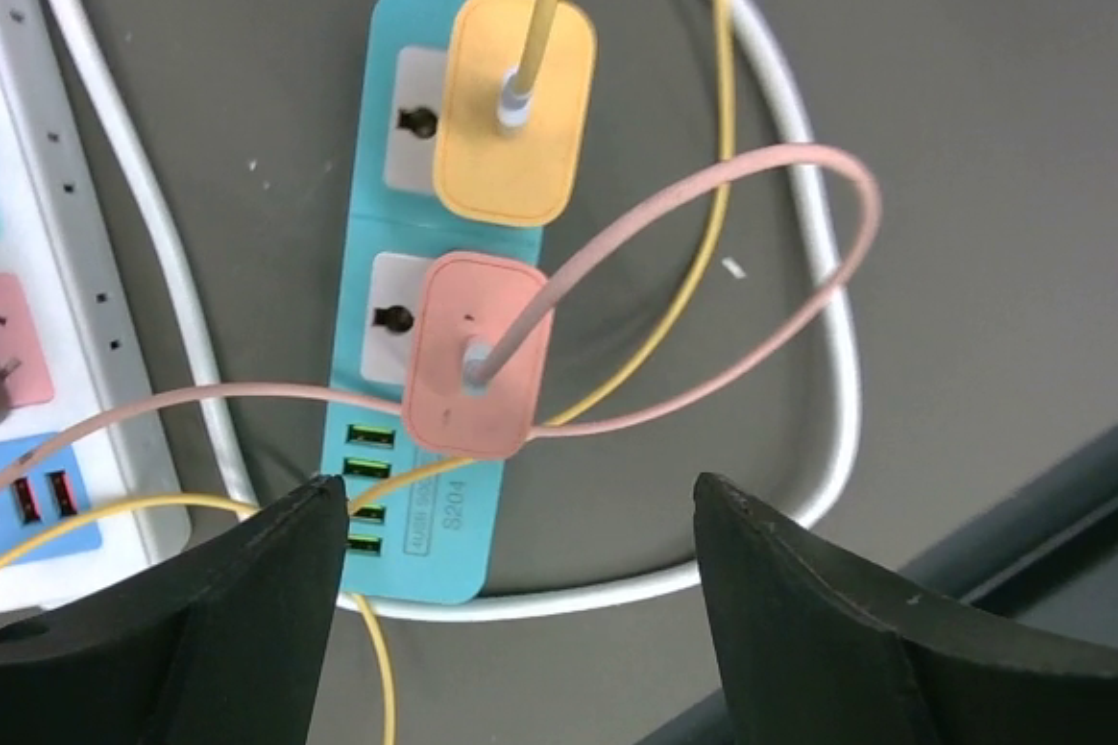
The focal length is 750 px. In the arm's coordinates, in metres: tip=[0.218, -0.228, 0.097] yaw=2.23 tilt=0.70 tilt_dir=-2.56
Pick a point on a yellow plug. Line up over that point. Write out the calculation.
Yellow plug: pixel (500, 175)
Spot straight below the gripper: (503, 411)
Offset right in the picture ≈ -0.003 m
Offset up in the picture ≈ 0.062 m
Picture right, in the arm's axes = (cos(yaw), sin(yaw)) = (cos(2.23), sin(2.23)) = (-0.612, 0.790)
Picture up, in the arm's axes = (-sin(yaw), cos(yaw)) = (-0.790, -0.612)
Move = offset right × picture right + offset up × picture up = -0.003 × (-0.612, 0.790) + 0.062 × (-0.790, -0.612) = (-0.047, -0.040) m
Goal = tip + move = (0.218, -0.228) + (-0.047, -0.040) = (0.171, -0.268) m
Distance to move = √((-0.047)² + (-0.040)²) = 0.062 m
Lined up to begin with (within 0.02 m)? 0.062 ≥ 0.02, so no
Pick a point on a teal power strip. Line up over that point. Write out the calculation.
Teal power strip: pixel (419, 548)
Spot straight below the gripper: (503, 411)
Offset right in the picture ≈ -0.025 m
Offset up in the picture ≈ -0.032 m
Picture right, in the arm's axes = (cos(yaw), sin(yaw)) = (cos(2.23), sin(2.23)) = (-0.612, 0.790)
Picture up, in the arm's axes = (-sin(yaw), cos(yaw)) = (-0.790, -0.612)
Move = offset right × picture right + offset up × picture up = -0.025 × (-0.612, 0.790) + (-0.032) × (-0.790, -0.612) = (0.041, 0.000) m
Goal = tip + move = (0.218, -0.228) + (0.041, 0.000) = (0.259, -0.228) m
Distance to move = √(0.041² + 0.000²) = 0.041 m
Lined up to begin with (within 0.02 m)? 0.041 ≥ 0.02, so no
